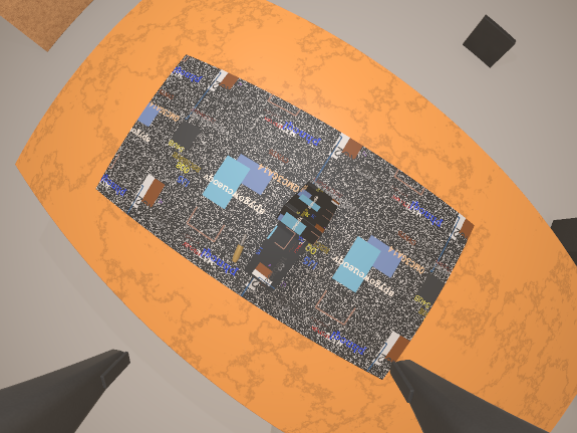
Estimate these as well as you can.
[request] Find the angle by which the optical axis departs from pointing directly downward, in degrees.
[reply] 5 degrees
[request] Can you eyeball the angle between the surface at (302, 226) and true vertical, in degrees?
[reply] 57 degrees
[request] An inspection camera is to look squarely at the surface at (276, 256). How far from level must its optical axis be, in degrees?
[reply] 90 degrees
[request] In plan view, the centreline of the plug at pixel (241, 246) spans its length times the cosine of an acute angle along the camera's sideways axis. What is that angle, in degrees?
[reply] 67 degrees
